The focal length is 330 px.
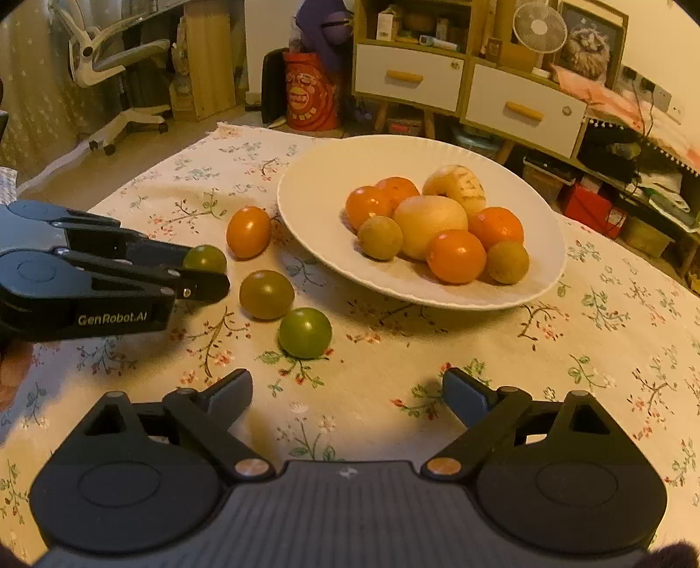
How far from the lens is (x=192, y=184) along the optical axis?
0.272m

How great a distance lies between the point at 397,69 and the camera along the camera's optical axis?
0.840 meters

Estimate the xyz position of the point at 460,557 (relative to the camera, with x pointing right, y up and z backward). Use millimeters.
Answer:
(15, -35, -31)

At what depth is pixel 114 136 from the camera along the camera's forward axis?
1.232 metres

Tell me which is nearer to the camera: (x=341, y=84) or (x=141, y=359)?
(x=141, y=359)

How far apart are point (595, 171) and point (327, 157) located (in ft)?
3.099

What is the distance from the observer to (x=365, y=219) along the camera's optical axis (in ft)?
0.657

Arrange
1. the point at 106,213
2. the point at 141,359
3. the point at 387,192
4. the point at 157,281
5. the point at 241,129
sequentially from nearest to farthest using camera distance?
the point at 157,281, the point at 141,359, the point at 387,192, the point at 106,213, the point at 241,129

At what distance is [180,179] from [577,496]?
361 mm

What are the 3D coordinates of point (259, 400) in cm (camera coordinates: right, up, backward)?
(-4.4, -5.2, -15.5)

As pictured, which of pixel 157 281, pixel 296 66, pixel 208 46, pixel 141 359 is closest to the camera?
pixel 157 281

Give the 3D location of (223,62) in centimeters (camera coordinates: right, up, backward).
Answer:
(-65.7, 125.2, -130.6)

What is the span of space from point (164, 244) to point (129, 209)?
0.449ft

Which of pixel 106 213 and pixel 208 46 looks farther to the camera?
pixel 208 46

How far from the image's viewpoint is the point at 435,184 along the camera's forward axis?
0.223m

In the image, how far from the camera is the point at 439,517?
0.130 feet

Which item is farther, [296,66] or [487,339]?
[296,66]

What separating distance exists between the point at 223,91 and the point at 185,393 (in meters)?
1.863

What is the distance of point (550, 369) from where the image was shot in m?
0.162

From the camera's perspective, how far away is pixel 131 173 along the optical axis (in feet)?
3.413

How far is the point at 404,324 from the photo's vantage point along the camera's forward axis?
19.1 centimetres

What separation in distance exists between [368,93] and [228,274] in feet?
3.327

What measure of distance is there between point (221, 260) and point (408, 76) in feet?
3.180
